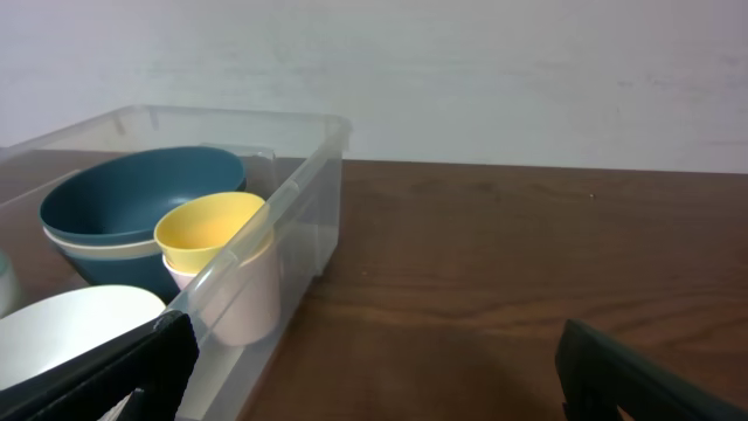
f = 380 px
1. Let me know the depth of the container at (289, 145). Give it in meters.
0.392
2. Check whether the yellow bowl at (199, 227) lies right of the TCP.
No.
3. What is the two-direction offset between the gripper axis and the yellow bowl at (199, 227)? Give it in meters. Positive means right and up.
[-0.123, -0.053]
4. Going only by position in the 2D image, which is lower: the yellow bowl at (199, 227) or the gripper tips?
The gripper tips.
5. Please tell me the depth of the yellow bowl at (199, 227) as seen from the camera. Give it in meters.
0.269
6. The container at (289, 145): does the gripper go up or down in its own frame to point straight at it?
down
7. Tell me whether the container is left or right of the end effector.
left
